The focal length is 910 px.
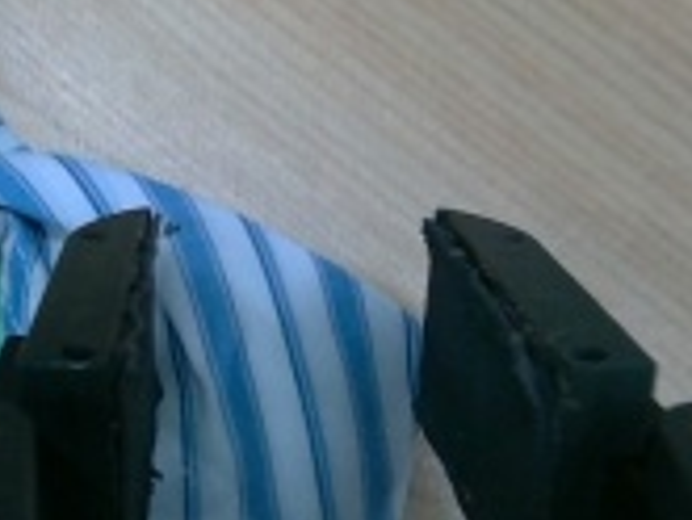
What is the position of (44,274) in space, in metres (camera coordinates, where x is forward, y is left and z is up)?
(0.098, 0.034, -0.002)

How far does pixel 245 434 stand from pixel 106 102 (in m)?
0.057

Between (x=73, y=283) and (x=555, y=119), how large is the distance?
0.084 m

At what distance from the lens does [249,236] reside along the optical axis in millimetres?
98

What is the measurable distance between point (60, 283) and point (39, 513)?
0.024m

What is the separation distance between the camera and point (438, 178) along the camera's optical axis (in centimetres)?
13.6

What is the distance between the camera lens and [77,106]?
13.3 cm

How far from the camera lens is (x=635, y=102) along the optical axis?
0.463 ft

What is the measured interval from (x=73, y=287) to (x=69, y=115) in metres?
0.062

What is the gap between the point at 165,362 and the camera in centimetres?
9.6

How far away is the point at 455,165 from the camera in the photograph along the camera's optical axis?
13.7cm

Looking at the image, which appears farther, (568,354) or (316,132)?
(316,132)

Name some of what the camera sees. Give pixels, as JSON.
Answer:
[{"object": "band", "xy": [249, 354]}]

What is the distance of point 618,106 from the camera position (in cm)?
14.1

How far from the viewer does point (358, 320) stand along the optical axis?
0.325 feet

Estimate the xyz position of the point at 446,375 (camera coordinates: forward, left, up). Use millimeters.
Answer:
(93, -10, -11)

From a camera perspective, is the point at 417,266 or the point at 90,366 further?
the point at 417,266

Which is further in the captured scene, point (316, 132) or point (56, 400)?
point (316, 132)
